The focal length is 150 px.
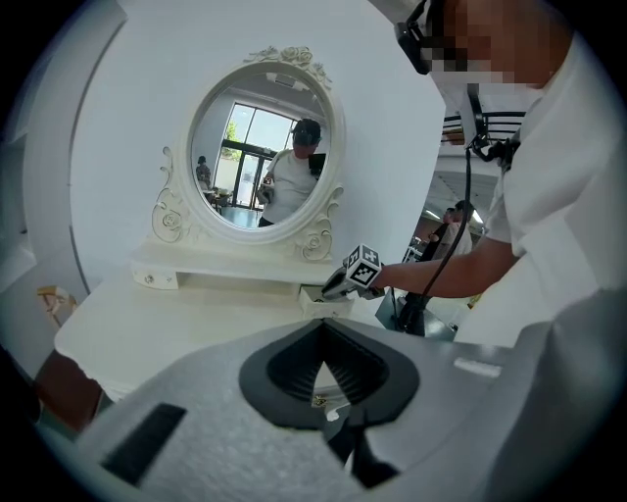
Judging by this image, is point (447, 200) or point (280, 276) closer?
point (280, 276)

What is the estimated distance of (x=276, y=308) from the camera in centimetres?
44.9

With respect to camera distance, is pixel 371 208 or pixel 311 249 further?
pixel 371 208

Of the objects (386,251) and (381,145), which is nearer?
(381,145)

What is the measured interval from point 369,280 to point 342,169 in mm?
404

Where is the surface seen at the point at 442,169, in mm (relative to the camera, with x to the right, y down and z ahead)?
(2475, -1604, 2161)

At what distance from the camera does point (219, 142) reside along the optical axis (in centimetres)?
36.8

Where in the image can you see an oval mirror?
(261, 156)

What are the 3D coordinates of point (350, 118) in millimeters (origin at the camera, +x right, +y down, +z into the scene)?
(128, -503, 442)

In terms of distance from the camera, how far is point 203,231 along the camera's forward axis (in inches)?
16.49

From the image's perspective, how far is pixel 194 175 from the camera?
1.179 ft

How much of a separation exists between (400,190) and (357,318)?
0.66 meters

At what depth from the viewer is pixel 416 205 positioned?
30.94 inches

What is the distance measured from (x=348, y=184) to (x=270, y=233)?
0.36 m

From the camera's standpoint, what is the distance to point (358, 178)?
0.56 m

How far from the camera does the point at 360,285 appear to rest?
35.6 centimetres

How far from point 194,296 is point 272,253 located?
299 millimetres

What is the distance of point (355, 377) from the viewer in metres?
0.07
